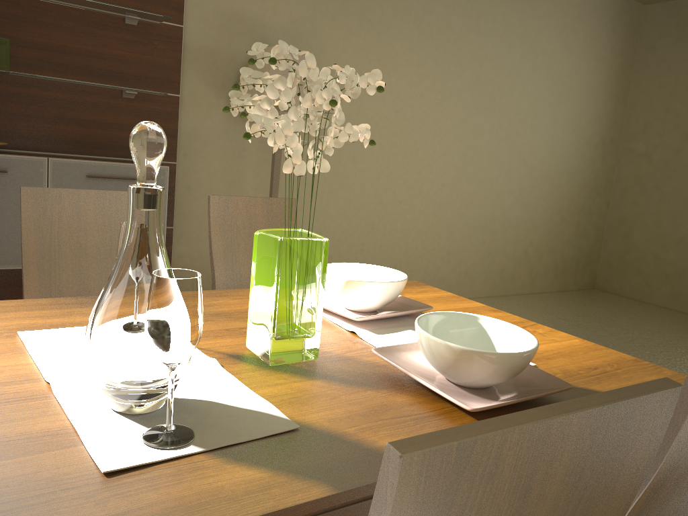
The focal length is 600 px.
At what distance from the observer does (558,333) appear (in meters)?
1.59

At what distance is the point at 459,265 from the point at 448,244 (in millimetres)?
259

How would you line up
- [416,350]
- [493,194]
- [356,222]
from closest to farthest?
[416,350]
[356,222]
[493,194]

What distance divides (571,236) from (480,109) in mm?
1923

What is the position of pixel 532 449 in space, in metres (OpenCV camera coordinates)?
(0.15, 0.15, 0.47)

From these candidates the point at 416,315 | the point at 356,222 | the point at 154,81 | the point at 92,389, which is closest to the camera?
the point at 92,389

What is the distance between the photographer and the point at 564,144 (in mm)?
5824

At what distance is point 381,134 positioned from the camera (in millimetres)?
4573

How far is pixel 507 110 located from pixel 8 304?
473 cm

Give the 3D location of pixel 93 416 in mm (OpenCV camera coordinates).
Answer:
(-364, 230, 866)

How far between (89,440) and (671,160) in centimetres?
635

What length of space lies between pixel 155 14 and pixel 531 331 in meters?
2.69

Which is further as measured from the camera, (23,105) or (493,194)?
(493,194)

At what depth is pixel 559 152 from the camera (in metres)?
5.80

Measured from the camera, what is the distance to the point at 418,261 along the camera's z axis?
16.6ft

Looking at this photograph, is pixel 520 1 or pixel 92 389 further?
pixel 520 1

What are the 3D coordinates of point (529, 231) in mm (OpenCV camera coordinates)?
(1797, -258, 5784)

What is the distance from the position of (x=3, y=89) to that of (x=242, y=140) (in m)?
1.39

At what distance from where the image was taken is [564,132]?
5790mm

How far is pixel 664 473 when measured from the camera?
82cm

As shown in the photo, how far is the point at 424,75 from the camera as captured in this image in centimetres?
469

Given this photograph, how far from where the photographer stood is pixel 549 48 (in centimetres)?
544

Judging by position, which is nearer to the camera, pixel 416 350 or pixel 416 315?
pixel 416 350
